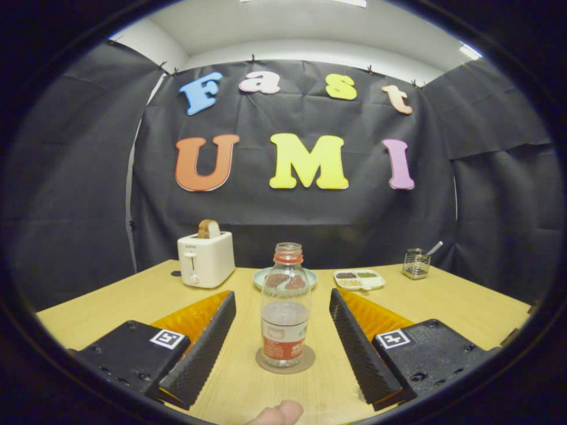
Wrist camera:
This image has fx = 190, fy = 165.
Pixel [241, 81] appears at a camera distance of 85 centimetres.
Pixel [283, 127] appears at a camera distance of 84 centimetres.
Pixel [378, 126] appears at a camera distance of 86 centimetres.
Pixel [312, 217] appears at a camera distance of 80 centimetres.
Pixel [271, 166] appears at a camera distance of 82 centimetres.
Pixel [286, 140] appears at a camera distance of 83 centimetres.
